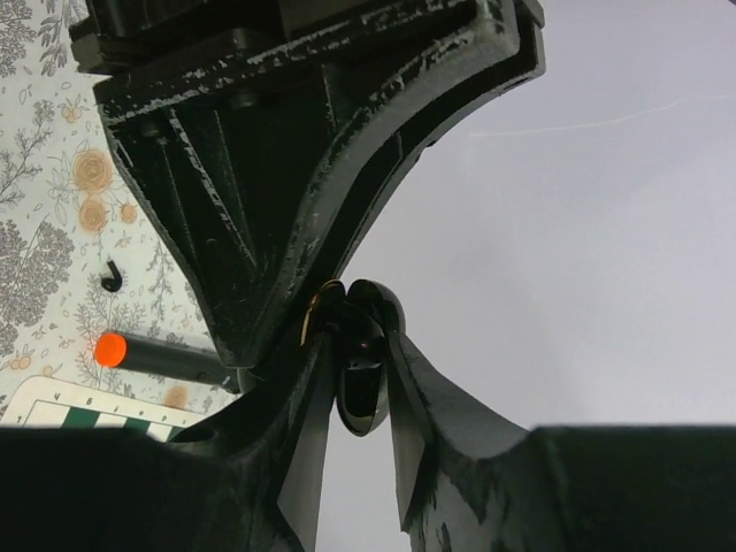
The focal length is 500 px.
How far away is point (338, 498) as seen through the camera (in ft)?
2.274

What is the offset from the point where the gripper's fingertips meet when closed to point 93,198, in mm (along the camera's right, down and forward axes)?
(-251, -92, 306)

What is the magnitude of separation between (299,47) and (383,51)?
0.016 meters

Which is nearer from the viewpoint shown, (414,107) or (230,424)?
(230,424)

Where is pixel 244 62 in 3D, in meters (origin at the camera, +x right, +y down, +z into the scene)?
(-0.025, -0.044, 0.101)

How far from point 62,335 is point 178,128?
419 mm

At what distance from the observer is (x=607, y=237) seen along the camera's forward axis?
0.622 meters

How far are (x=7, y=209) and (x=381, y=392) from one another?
39.0cm

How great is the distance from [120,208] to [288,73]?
1.454 ft

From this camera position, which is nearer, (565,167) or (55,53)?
(55,53)

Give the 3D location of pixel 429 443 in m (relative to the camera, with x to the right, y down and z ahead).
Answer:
(0.008, 0.023, 0.068)

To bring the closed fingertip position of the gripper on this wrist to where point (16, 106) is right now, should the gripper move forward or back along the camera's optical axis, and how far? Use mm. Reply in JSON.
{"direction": "forward", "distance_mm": 235}

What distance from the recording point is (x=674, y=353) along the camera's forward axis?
22.55 inches

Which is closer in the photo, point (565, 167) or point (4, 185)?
point (4, 185)

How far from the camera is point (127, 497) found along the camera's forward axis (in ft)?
0.107

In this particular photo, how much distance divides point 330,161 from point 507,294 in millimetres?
585

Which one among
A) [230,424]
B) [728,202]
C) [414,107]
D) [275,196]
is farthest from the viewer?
[728,202]

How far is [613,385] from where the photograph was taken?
1.937 feet

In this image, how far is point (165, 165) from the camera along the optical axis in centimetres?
13.4

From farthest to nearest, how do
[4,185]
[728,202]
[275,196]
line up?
[728,202]
[4,185]
[275,196]

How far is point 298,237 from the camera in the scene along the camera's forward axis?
122mm

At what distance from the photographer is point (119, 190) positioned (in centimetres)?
47.9

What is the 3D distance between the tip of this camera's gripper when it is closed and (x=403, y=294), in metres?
0.565

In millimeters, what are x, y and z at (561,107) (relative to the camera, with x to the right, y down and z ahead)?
(261, -227, 675)

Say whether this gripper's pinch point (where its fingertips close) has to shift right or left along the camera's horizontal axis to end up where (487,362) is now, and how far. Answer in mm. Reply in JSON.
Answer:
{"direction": "right", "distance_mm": 158}

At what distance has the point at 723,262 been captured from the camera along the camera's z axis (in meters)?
0.569

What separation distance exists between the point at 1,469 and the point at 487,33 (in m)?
0.087
